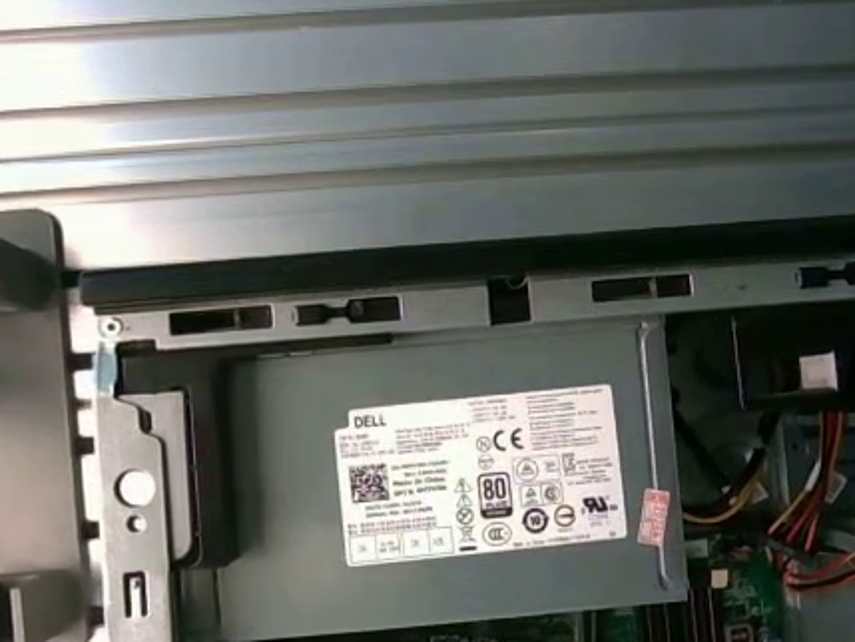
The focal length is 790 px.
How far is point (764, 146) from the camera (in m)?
0.383
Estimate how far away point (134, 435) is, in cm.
19.9
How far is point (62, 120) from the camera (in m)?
0.375
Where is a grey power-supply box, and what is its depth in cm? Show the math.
Pixel: (303, 577)
Edge pixels: (235, 497), (674, 457)
Apparent size = √((674 - 235)² + (497 - 457)²) = 441 px
Physical size ≈ 12.1 cm
Depth = focal length · physical size / apparent size = 790 · 12.1 / 441 = 21.7 cm
